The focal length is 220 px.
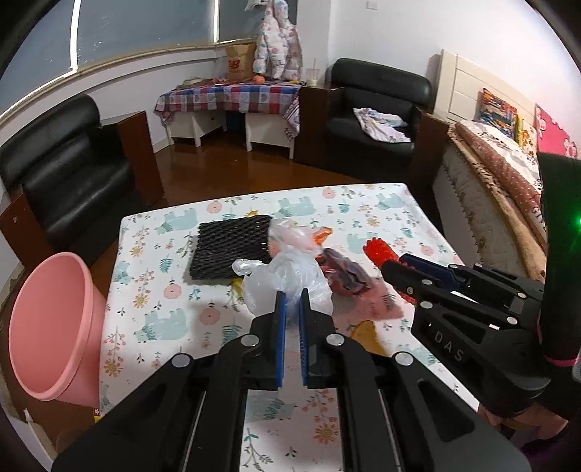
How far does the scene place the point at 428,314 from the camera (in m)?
0.091

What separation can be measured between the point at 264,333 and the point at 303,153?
4.848 ft

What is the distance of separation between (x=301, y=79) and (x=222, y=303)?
1886 mm

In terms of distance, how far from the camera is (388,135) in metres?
1.098

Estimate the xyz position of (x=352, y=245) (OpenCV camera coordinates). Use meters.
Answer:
(0.085, 0.008, 0.301)

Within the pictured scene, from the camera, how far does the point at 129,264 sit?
9.71 inches

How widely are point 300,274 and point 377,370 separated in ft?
0.237

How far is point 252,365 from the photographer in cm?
7.1

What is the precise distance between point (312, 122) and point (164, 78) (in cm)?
146.5

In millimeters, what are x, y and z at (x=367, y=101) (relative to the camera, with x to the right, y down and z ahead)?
(565, -1020, 1360)

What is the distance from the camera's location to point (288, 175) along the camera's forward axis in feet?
4.590

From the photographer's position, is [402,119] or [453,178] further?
[402,119]

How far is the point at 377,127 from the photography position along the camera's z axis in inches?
44.20

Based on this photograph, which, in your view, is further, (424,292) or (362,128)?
(362,128)

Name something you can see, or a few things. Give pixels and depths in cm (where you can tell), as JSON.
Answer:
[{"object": "black foam net", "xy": [230, 247]}, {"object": "purple-red wrapper", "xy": [344, 272], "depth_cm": 22.9}, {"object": "clear plastic bag", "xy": [287, 279]}, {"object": "table", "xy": [381, 210], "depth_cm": 35.8}, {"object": "pink bin", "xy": [50, 327]}, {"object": "bed", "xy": [501, 189]}]

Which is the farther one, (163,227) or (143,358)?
(163,227)

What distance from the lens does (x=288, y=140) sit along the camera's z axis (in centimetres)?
146.6

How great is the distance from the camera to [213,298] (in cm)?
23.4
